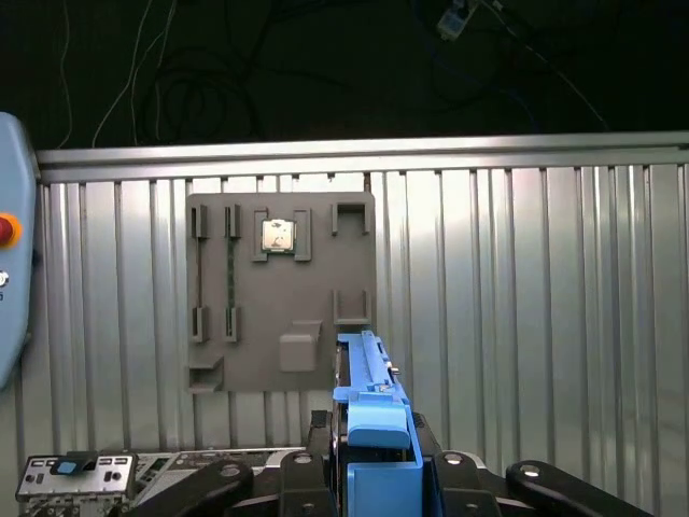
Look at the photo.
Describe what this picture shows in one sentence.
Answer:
A view from above a ribbed metallic work surface shows a grey fixture with slots and a small square chip, a blue part between dark gripper fingers, electronics at the bottom left, and part of a light blue device with a red button at the left edge.
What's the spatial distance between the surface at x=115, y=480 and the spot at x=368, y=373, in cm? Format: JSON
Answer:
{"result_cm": 28.1}
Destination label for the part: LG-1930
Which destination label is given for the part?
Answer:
LG-1930
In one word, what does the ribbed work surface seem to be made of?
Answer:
metal
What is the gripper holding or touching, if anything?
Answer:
a blue plastic part
